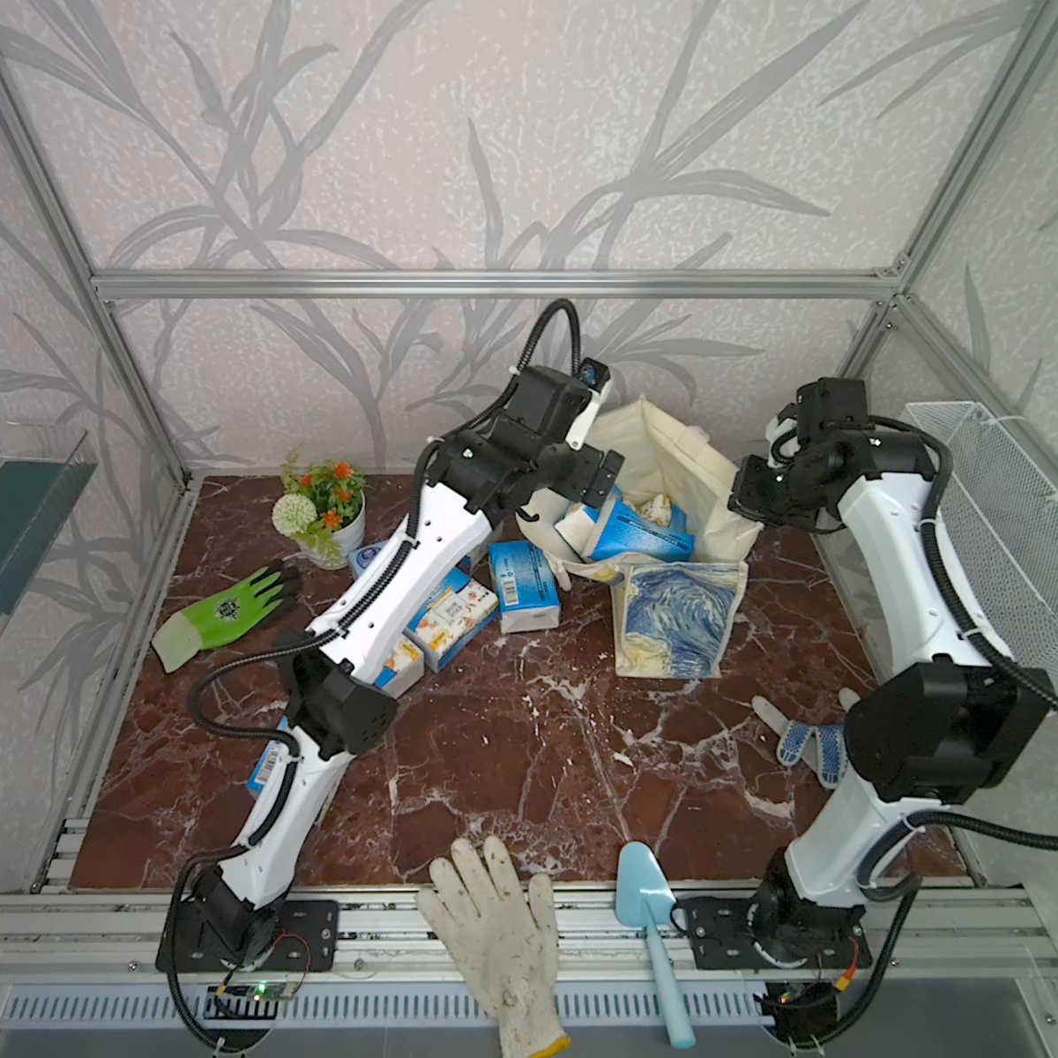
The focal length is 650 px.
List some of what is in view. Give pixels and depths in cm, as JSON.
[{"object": "white ribbed flower pot", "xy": [331, 551], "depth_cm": 96.7}, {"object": "white cotton glove", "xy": [509, 954], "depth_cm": 72.2}, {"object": "teal plastic trowel", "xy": [644, 900], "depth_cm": 77.4}, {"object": "artificial green flower plant", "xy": [315, 502], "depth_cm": 98.9}, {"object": "green black work glove", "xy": [271, 597], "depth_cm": 103.2}, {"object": "blue white upright tissue pack", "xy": [525, 584], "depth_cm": 97.8}]
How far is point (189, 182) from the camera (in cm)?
86.6
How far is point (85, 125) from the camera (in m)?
0.81
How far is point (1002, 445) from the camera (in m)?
0.75
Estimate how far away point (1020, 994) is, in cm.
71.9
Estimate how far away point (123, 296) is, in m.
0.98
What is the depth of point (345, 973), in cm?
73.5
